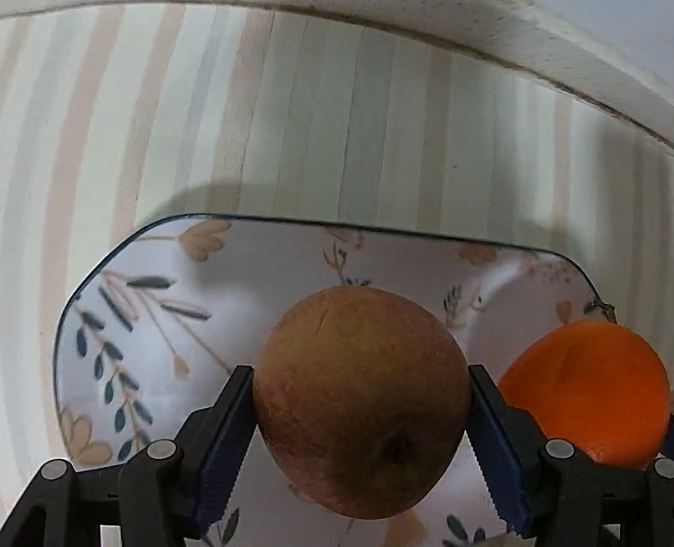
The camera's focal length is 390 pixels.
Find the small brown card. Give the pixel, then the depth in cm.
This image doesn't seem to have a small brown card in it.
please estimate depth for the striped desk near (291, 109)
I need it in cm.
about 16.7 centimeters
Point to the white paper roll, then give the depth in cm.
I can't find the white paper roll in this picture.
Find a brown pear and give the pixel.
(361, 403)
